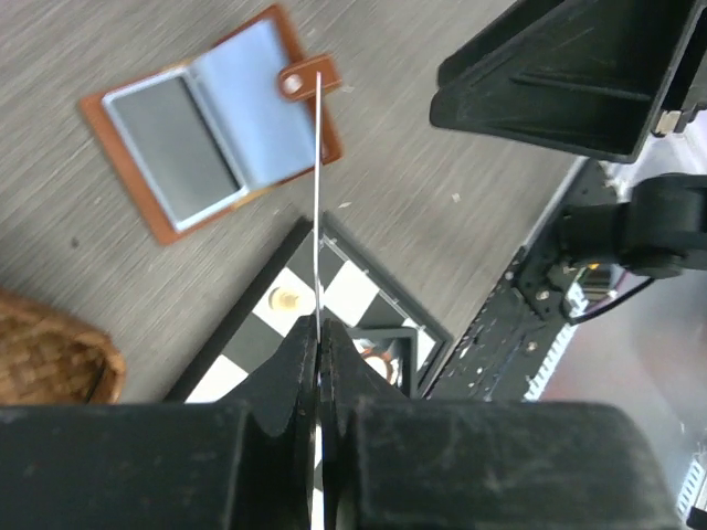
Along the viewing axis, pixel x=705, y=475 lies beyond pixel x=210, y=375 by 42.8cm.
Along the viewing axis, pixel x=613, y=272 lies beyond pixel x=677, y=176 by 14.1cm.
Along the viewing axis, pixel x=467, y=150 lies beyond pixel x=286, y=252 by 12.9cm.
Relative to the camera, pixel x=703, y=330 sits at a depth of 71.5cm.
